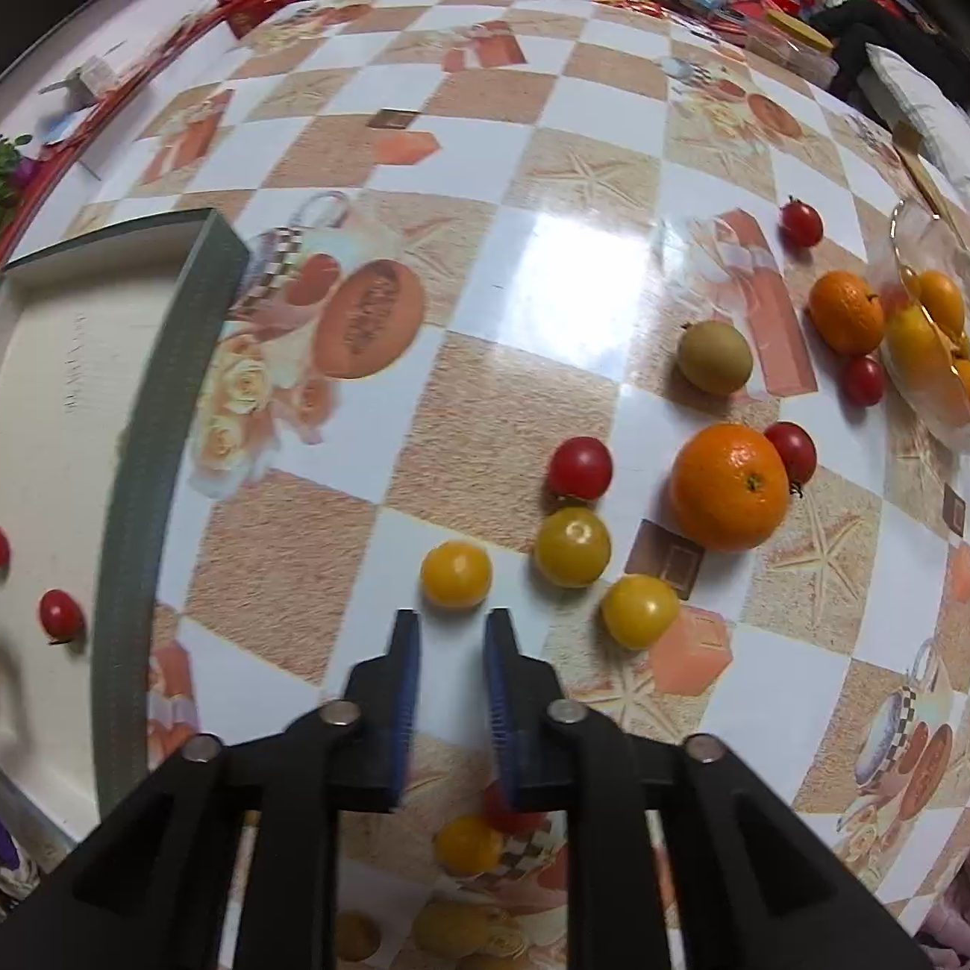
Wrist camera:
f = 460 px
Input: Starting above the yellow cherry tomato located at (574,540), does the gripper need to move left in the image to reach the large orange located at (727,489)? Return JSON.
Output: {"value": "no"}
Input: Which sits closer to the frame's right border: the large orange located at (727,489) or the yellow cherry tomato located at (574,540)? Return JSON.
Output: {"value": "the large orange"}
